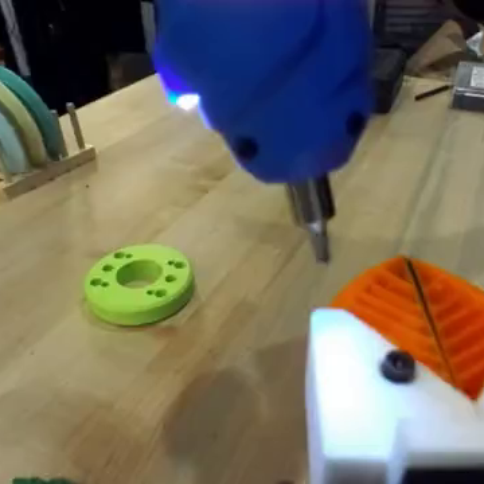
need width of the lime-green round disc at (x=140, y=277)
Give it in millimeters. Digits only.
86

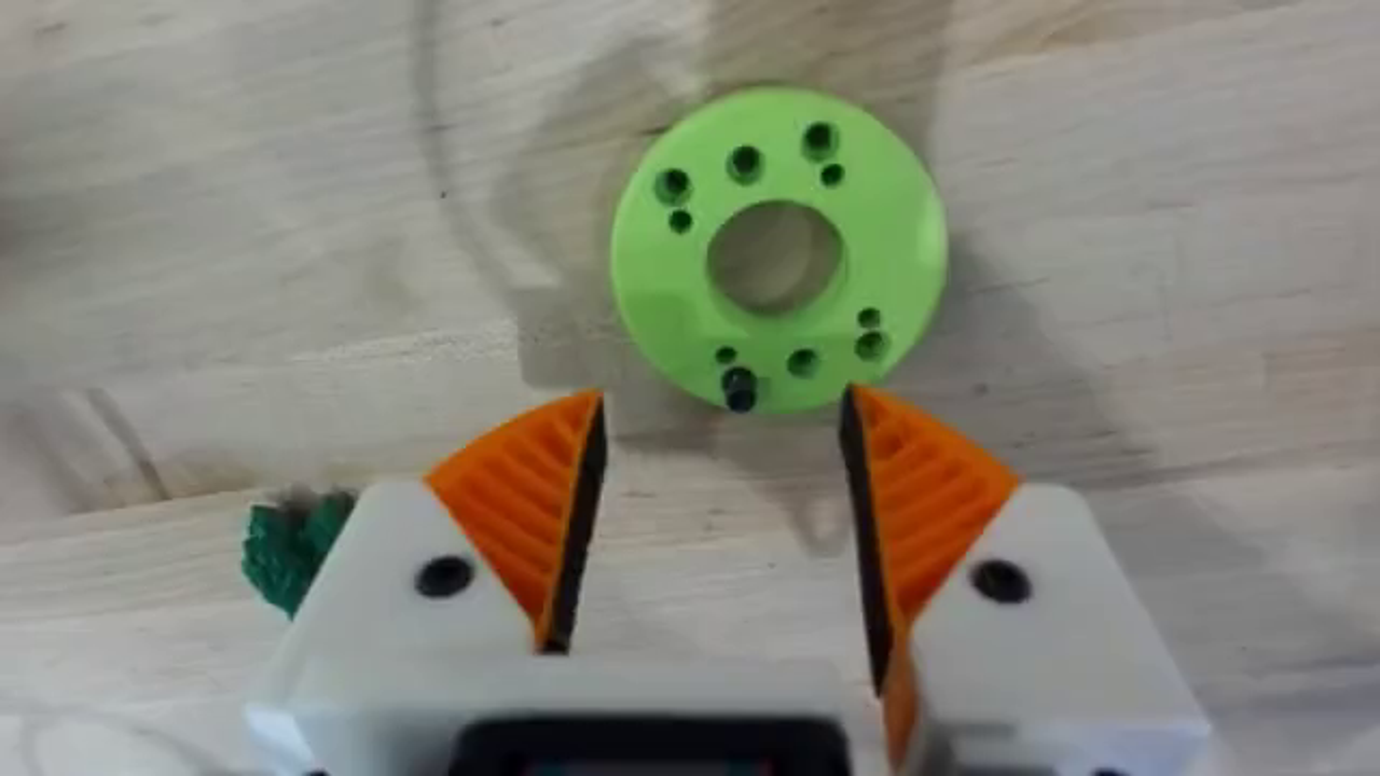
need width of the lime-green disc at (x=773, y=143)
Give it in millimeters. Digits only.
87

